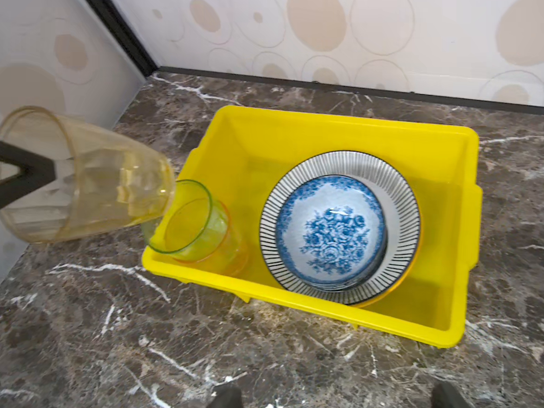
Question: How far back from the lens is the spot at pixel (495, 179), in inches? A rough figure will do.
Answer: roughly 16 in

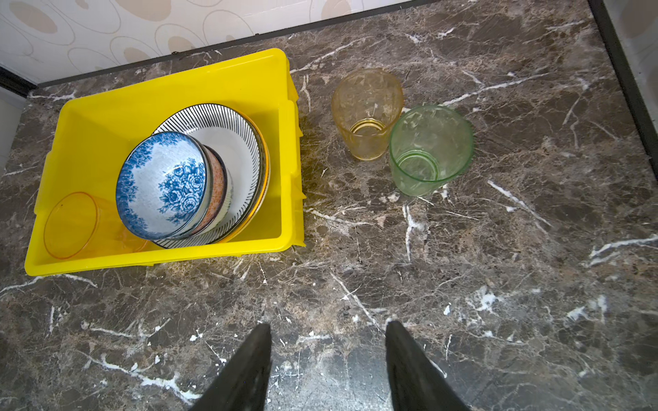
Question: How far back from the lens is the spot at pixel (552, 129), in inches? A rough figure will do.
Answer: roughly 12 in

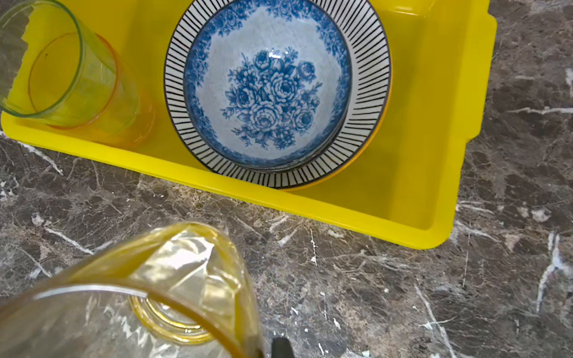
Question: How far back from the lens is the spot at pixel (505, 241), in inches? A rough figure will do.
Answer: roughly 12 in

